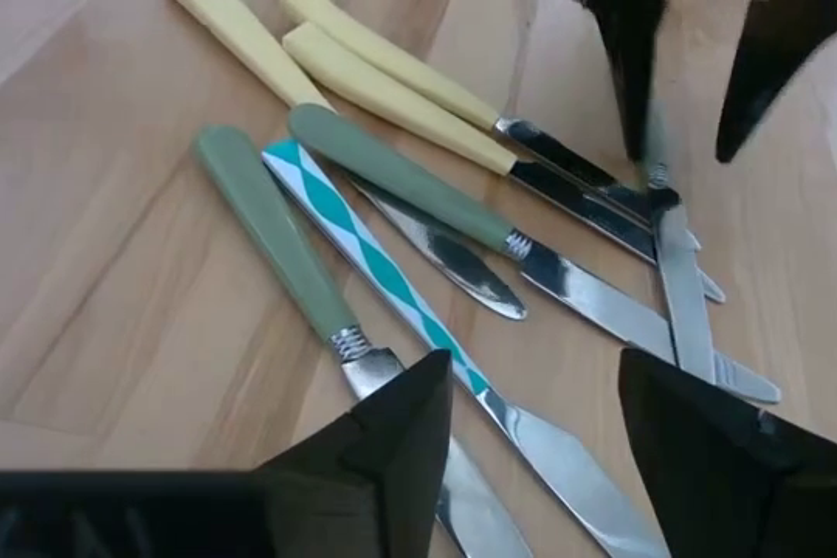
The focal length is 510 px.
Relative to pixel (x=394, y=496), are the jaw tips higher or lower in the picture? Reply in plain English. In the picture, the jaw tips appear higher than pixel (x=394, y=496).
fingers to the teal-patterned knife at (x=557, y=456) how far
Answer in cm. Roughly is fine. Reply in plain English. Right now, the teal-patterned knife at (x=557, y=456) is 7 centimetres from the gripper tips.
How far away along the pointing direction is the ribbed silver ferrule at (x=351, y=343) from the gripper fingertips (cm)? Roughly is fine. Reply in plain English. Along where the gripper points, the separation between its tips and the ribbed silver ferrule at (x=351, y=343) is 5 centimetres.
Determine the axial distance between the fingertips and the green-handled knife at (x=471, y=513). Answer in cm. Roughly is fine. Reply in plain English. The forward distance from the fingertips along the approach axis to the green-handled knife at (x=471, y=513) is 2 centimetres.
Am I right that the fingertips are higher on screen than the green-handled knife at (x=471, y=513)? Yes.
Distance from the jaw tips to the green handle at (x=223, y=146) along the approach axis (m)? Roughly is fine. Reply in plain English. Only counting the approach direction, the green handle at (x=223, y=146) is forward of the fingertip plane by 0.09 metres.
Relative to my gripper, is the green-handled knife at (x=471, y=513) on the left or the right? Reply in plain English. Relative to the gripper, the green-handled knife at (x=471, y=513) is on the left.
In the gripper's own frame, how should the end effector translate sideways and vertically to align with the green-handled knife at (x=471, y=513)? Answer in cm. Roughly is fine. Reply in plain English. The alignment correction needed for the green-handled knife at (x=471, y=513) in the tool frame is 2 centimetres left and 6 centimetres down.
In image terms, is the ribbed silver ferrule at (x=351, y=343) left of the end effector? Yes.
